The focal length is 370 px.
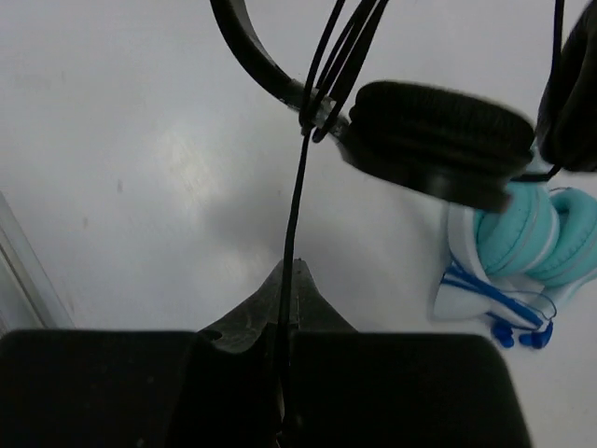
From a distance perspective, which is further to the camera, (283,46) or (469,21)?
(469,21)

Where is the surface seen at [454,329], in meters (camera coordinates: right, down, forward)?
(0.136, 0.100, 0.335)

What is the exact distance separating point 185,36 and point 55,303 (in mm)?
268

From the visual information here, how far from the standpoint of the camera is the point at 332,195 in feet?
1.131

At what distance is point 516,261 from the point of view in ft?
0.959

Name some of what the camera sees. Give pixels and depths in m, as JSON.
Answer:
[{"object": "round padded earcup", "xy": [434, 140], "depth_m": 0.115}]

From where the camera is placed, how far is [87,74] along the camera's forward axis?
33.3 cm

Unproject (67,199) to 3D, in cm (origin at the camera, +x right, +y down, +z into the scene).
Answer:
(-20.3, -1.9, 30.7)

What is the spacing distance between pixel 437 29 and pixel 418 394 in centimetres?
46.1

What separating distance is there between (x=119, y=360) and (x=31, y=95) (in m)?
0.388

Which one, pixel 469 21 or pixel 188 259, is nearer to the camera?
pixel 188 259

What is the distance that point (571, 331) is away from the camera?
1.156ft

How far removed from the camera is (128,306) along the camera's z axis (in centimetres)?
29.7

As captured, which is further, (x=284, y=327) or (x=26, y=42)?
(x=26, y=42)

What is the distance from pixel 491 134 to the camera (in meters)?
0.114

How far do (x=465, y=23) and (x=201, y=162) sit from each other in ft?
1.109

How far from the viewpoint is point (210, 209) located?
32.4 centimetres

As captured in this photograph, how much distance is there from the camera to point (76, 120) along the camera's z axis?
1.058 ft
